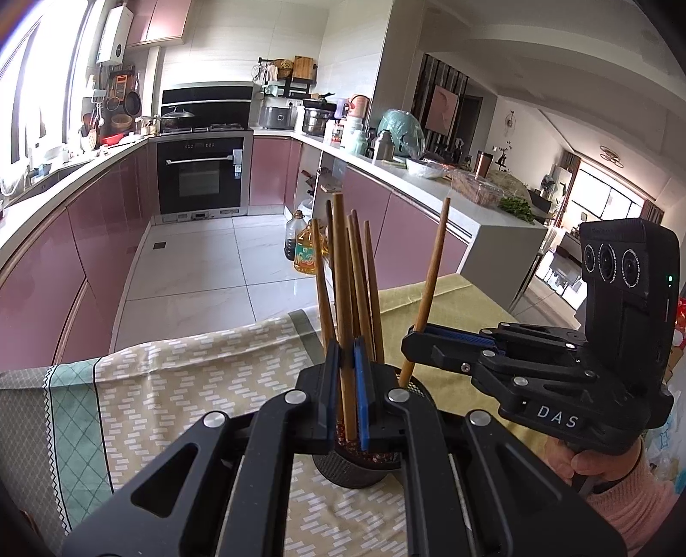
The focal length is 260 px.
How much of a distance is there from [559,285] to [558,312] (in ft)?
3.146

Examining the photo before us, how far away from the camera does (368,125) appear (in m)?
1.576

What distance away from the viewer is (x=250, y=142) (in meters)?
1.884

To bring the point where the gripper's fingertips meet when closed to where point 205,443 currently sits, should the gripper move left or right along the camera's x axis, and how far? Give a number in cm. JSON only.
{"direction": "left", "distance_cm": 3.8}

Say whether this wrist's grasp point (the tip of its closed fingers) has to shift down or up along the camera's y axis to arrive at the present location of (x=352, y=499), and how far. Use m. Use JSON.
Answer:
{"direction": "down", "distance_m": 0.169}

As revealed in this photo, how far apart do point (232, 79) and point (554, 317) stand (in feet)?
14.978

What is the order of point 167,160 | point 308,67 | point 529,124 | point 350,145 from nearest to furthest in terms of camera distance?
1. point 350,145
2. point 167,160
3. point 308,67
4. point 529,124

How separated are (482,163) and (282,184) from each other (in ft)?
5.782

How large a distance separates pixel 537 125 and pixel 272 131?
5.337 meters

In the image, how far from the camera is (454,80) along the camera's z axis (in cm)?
283.9

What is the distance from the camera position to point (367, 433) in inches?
2.61

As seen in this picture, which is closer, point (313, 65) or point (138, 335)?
point (138, 335)

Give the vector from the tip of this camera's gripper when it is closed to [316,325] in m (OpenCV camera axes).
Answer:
(-0.037, 0.029, 0.212)

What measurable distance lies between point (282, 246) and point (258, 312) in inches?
28.91

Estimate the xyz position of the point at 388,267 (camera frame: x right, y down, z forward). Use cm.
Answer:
(18.1, -4.3, 108.1)

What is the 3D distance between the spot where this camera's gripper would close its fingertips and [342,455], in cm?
7.7

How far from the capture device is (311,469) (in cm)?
19.9

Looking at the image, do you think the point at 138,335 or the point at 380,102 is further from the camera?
the point at 380,102

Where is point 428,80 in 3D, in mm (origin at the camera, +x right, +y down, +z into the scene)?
(1117, -2641, 2684)

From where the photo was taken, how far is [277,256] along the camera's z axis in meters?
1.833

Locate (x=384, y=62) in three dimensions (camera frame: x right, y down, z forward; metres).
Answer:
(0.266, -1.432, 1.308)

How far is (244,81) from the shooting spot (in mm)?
1853

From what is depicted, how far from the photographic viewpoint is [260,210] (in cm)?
232.1

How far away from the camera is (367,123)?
61.51 inches

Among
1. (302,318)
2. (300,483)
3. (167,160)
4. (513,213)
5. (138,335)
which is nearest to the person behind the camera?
(300,483)

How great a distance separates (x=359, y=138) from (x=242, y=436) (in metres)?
1.511

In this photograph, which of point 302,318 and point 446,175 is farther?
point 446,175
